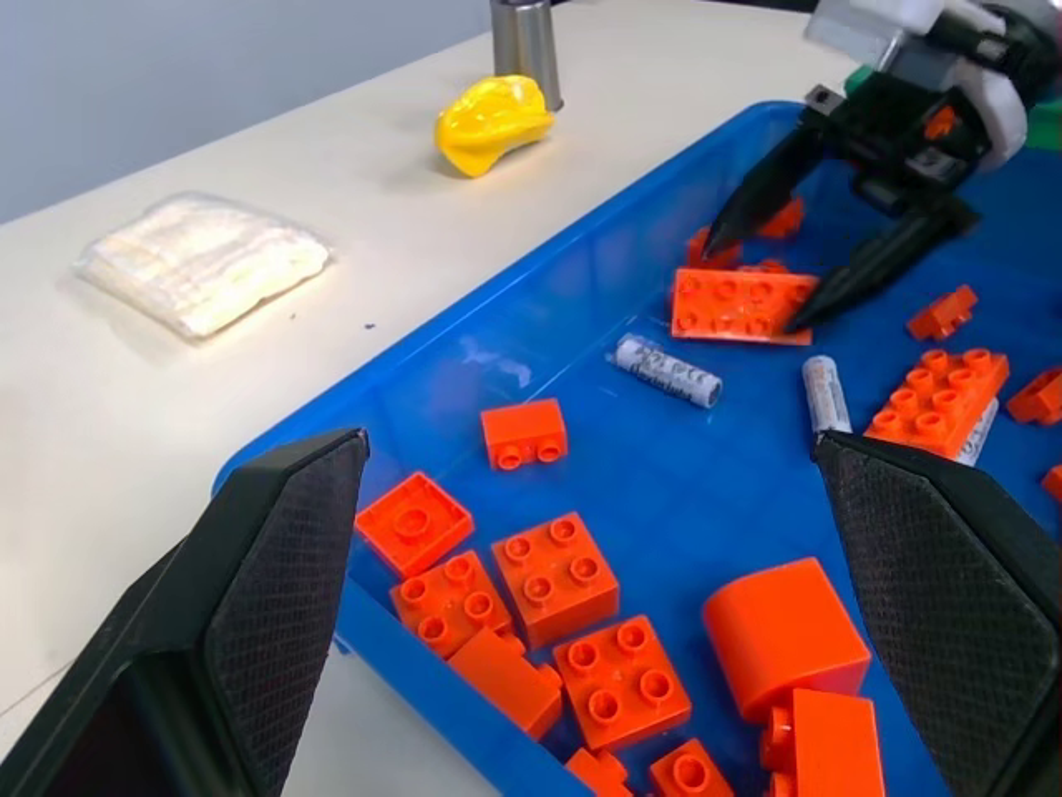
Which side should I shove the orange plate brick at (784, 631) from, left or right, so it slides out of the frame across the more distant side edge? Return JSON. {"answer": "right"}
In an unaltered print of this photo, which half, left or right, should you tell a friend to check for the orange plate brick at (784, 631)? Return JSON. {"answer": "right"}
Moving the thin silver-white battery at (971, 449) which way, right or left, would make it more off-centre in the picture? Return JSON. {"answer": "right"}
